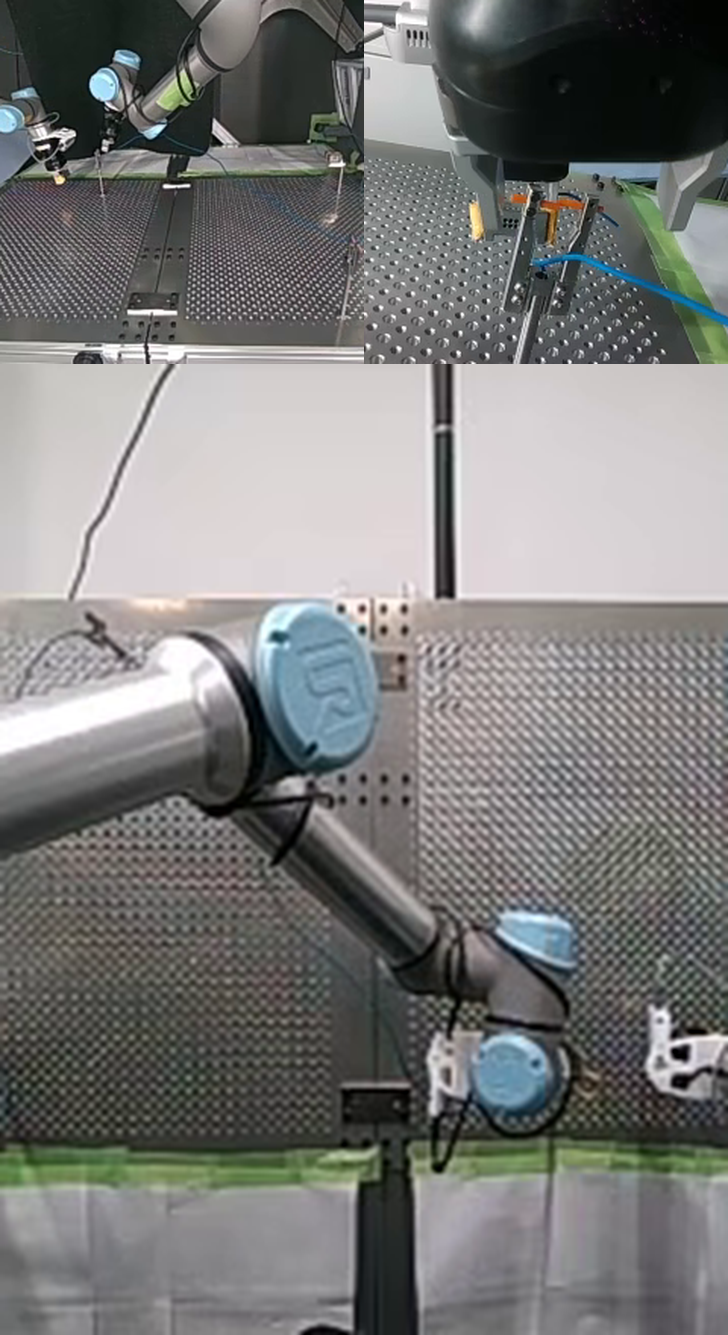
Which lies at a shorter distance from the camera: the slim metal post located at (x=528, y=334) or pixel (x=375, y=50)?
slim metal post located at (x=528, y=334)
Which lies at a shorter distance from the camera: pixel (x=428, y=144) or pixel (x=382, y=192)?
pixel (x=382, y=192)
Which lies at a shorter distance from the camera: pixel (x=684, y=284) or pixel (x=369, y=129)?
pixel (x=684, y=284)
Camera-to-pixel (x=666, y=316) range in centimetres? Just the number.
40.8
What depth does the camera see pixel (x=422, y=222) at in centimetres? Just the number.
46.9
